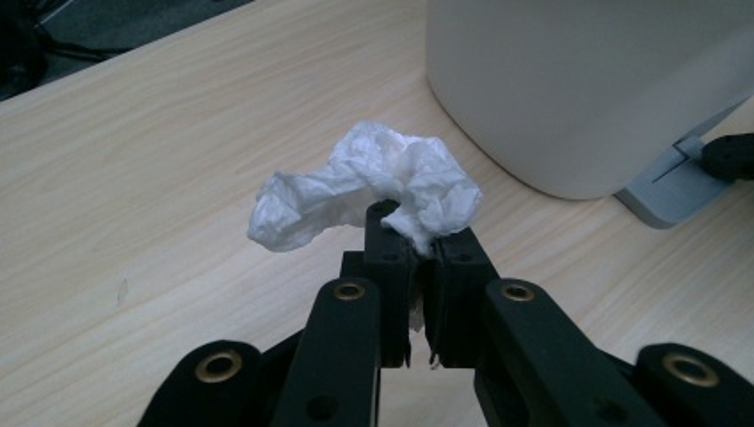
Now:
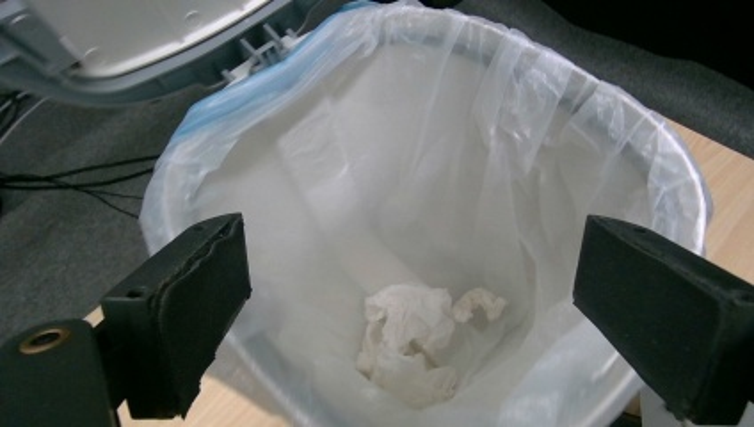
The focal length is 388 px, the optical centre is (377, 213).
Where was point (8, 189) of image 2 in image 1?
[55, 55]
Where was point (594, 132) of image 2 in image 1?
out of view
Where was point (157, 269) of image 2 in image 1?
on the gripper
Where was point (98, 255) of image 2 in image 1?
hidden
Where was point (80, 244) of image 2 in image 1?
hidden
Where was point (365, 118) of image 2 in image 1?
out of view
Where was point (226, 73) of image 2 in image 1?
out of view
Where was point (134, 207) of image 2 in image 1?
hidden
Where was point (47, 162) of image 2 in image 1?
[98, 37]
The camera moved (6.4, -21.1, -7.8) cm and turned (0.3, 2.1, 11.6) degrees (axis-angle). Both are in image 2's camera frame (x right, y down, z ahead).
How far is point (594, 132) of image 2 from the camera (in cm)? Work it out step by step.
Match in image 1: out of view, so can't triangulate
Depth by eye ≈ 18.2 cm
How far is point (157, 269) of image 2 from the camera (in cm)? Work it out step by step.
Match in image 1: it moves with the camera, so can't triangulate
Depth by eye ≈ 7.0 cm
